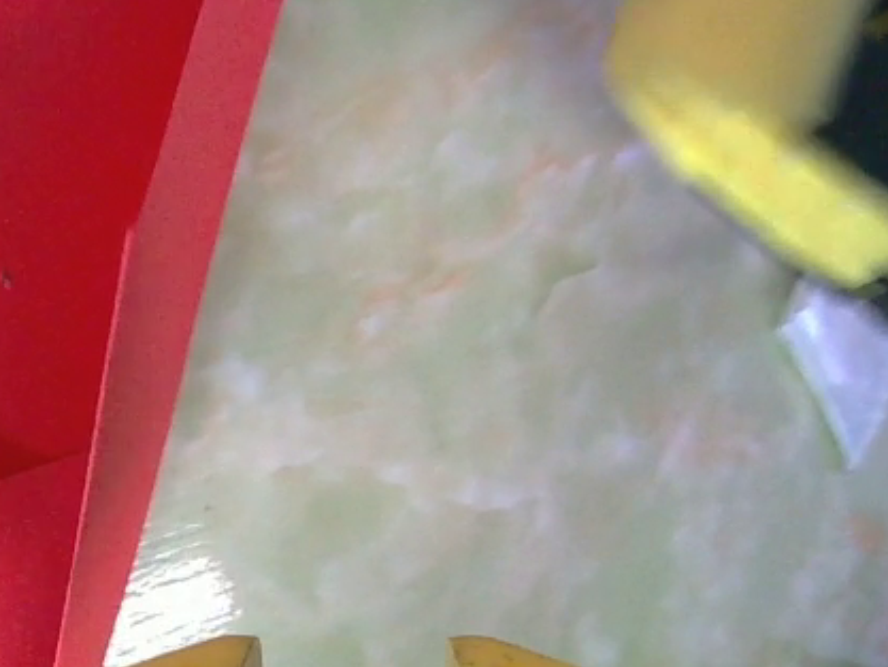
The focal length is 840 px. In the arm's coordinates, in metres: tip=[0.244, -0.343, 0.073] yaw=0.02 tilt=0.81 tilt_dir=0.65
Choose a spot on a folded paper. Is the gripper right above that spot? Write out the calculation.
Folded paper: at (13, 237)
Spot straight below the gripper: (124, 519)
Gap right in the picture ≈ -0.018 m
Gap up in the picture ≈ 0.046 m
Picture right, in the arm's axes = (cos(yaw), sin(yaw)) = (cos(0.02), sin(0.02)) = (1.000, 0.020)
Picture up, in the arm's axes = (-sin(yaw), cos(yaw)) = (-0.020, 1.000)
Move = gap right × picture right + gap up × picture up = -0.018 × (1.000, 0.020) + 0.046 × (-0.020, 1.000) = (-0.019, 0.046) m
New position = tip + move = (0.244, -0.343) + (-0.019, 0.046) = (0.225, -0.297) m
Distance to move = √((-0.019)² + 0.046²) = 0.050 m
Lined up (within 0.02 m)? 0.050 ≥ 0.02, so no
